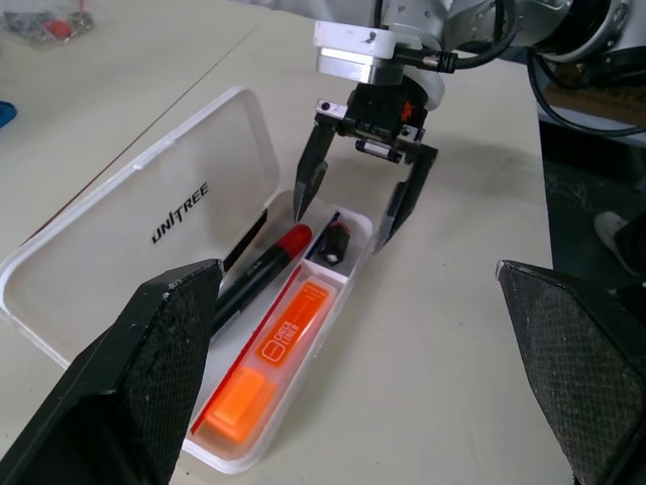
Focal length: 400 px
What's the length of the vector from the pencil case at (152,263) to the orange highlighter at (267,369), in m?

0.090 meters

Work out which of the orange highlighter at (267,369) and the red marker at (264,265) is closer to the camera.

the orange highlighter

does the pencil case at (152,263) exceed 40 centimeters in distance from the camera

no

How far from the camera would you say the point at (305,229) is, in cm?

30.8 centimeters

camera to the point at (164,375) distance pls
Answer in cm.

6.8 centimeters

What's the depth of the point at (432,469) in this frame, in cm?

22.0 centimeters

